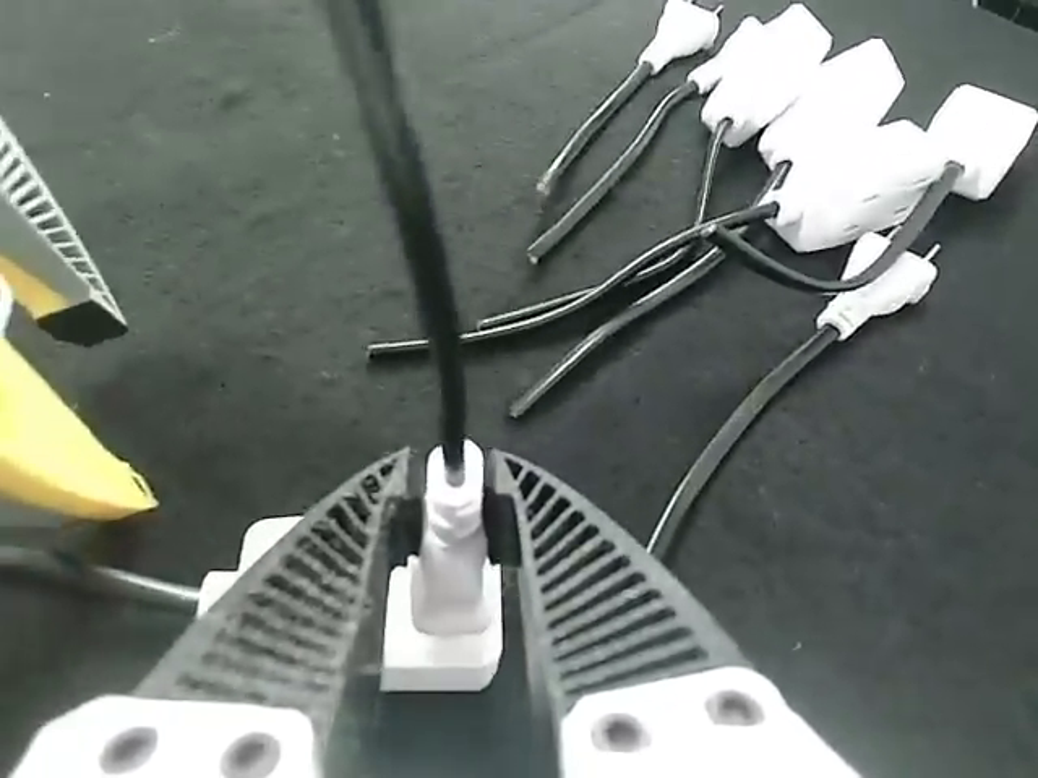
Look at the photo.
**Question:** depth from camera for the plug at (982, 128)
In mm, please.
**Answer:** 247 mm

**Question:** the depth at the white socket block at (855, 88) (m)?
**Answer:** 0.244 m

